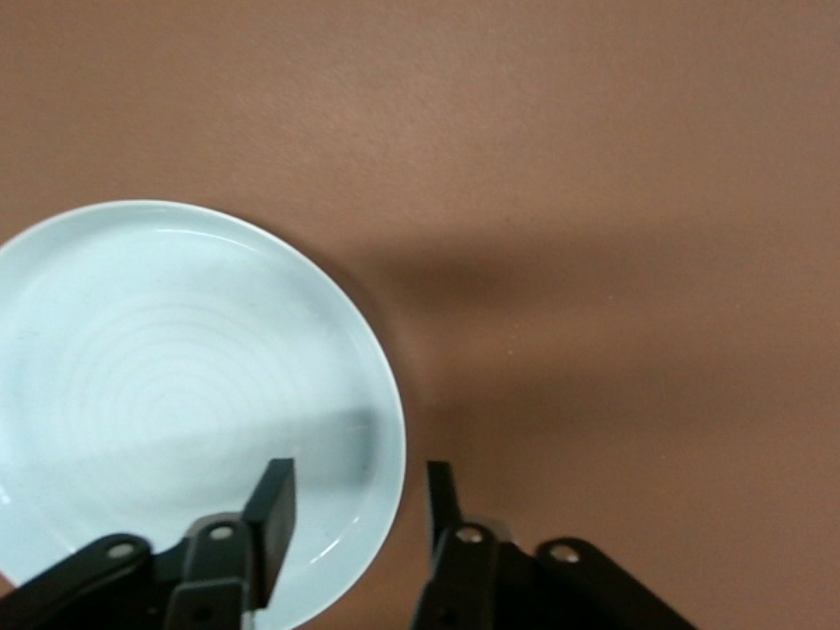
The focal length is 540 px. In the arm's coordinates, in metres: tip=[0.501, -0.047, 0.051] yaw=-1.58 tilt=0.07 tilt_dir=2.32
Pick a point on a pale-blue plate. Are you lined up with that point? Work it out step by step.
Pale-blue plate: pixel (158, 379)
Spot straight below the gripper: (376, 426)
Offset right in the image ≈ -0.089 m
Offset up in the image ≈ 0.017 m
Image right, in the arm's axes = (cos(yaw), sin(yaw)) = (cos(-1.58), sin(-1.58)) = (-0.009, -1.000)
Image up, in the arm's axes = (-sin(yaw), cos(yaw)) = (1.000, -0.009)
Move = offset right * image right + offset up * image up = -0.089 * (-0.009, -1.000) + 0.017 * (1.000, -0.009) = (0.018, 0.089) m
Goal = tip + move = (0.501, -0.047) + (0.018, 0.089) = (0.519, 0.042) m
Distance to move = sqrt(0.018^2 + 0.089^2) = 0.091 m
Lined up (within 0.02 m)? 0.091 >= 0.02, so no
